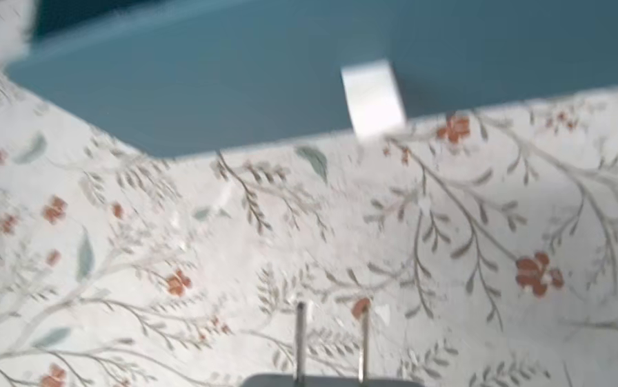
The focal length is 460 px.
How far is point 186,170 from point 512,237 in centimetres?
18.3

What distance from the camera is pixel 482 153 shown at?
222 millimetres

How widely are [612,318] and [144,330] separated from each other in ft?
0.75

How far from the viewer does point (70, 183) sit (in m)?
0.31

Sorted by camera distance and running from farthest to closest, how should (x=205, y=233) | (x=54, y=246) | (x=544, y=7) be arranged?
(x=54, y=246) → (x=205, y=233) → (x=544, y=7)

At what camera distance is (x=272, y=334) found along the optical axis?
23.0 cm

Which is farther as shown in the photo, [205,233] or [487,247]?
[205,233]

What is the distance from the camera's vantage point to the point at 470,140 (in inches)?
8.92

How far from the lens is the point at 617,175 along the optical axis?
19.9cm

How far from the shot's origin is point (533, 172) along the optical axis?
21.1 centimetres

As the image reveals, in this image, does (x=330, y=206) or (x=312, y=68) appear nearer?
(x=312, y=68)

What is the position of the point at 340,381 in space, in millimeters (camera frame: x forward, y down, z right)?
(85, 33, 6)

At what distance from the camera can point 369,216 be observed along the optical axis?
0.763ft

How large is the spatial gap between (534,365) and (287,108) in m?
0.14

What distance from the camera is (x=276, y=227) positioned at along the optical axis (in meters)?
0.25

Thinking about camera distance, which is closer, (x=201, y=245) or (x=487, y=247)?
(x=487, y=247)

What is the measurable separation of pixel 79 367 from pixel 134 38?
8.19 inches

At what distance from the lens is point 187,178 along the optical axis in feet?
0.91

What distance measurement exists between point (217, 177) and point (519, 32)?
18.8 cm

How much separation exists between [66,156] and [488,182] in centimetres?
26.2

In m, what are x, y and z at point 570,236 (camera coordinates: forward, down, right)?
(0.198, 0.018, 0.116)

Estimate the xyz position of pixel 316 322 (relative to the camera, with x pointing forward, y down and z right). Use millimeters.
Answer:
(224, 59, 4)

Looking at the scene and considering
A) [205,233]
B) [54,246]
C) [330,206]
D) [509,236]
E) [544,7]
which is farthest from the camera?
[54,246]
